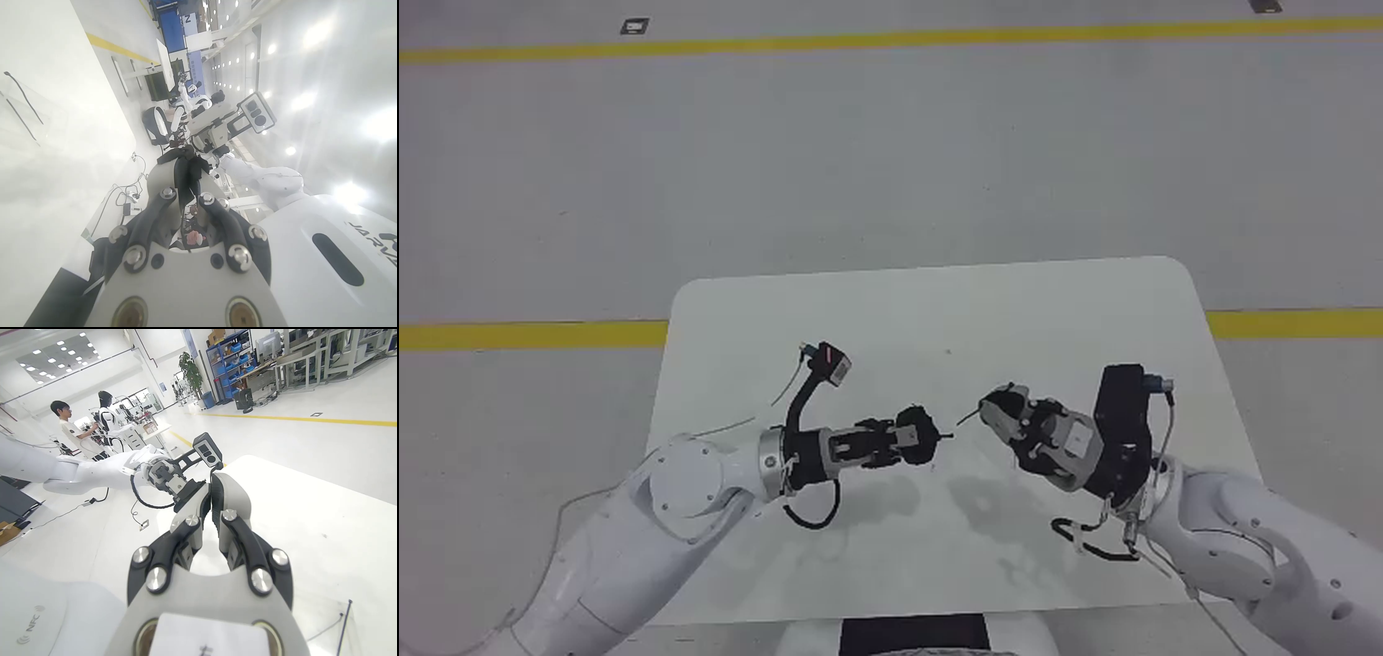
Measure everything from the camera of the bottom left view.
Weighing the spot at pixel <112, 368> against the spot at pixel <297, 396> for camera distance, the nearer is the spot at pixel <297, 396>.
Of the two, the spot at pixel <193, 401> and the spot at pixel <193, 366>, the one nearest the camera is the spot at pixel <193, 366>.
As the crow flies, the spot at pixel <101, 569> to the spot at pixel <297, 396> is 13.8 feet.
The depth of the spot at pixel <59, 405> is 6.5 feet.
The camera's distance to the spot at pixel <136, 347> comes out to 16.2 feet.
